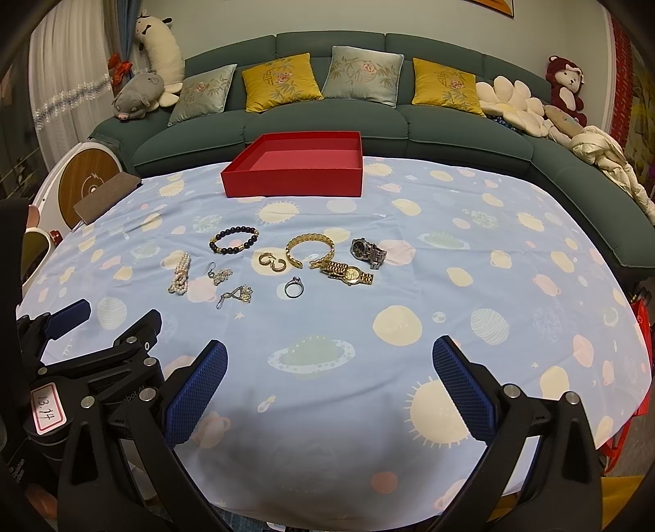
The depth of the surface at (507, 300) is 0.240 metres.
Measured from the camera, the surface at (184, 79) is 1.252 metres away.
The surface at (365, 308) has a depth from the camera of 0.247 metres.
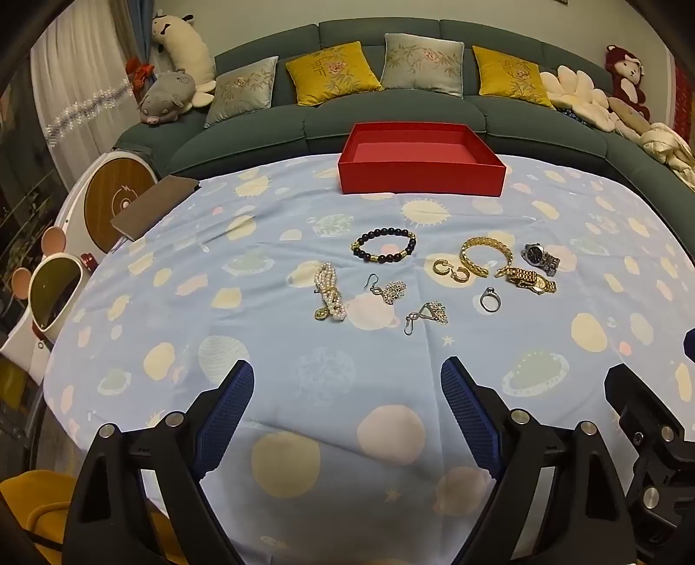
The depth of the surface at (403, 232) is 0.300 metres.
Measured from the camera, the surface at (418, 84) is 1.001 metres away.
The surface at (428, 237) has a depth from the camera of 0.294 metres.
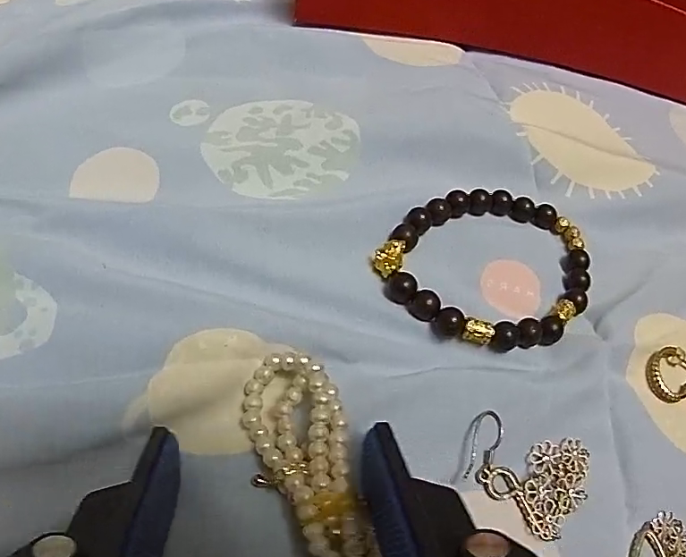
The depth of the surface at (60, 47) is 0.196 metres.
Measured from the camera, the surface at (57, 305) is 0.135 metres away.
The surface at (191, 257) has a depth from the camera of 0.149 metres.
